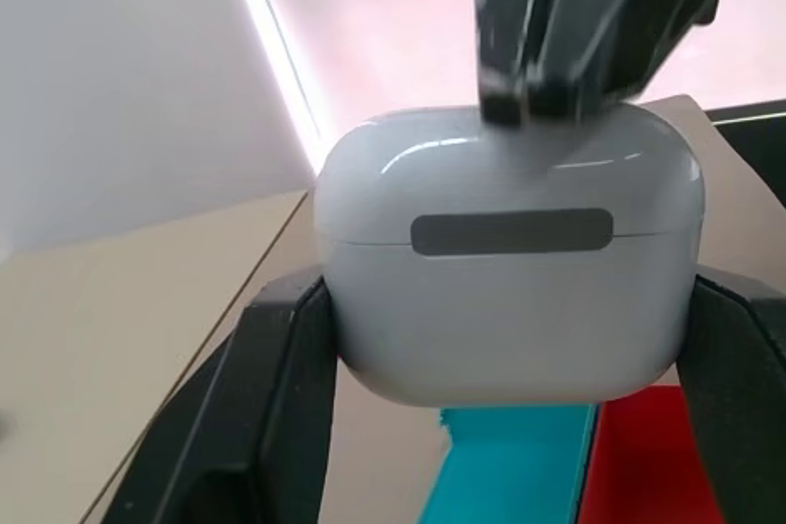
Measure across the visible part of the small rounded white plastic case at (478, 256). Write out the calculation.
Actual size ≈ 5.0 cm
Opposite edges: (321, 258), (698, 254)
Size in the image = √((698 - 321)² + (258 - 254)²) = 377 px
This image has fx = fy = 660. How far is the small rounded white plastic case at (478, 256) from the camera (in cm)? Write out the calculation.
Distance from the camera = focal length × actual size / size in the image = 660 × 5.0 / 377 = 8.8 cm
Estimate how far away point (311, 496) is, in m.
0.077
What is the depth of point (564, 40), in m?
0.063
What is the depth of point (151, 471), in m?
0.062
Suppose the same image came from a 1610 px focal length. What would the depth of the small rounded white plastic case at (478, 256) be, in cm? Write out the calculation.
Distance from the camera = focal length × actual size / size in the image = 1610 × 5.0 / 377 = 21.4 cm
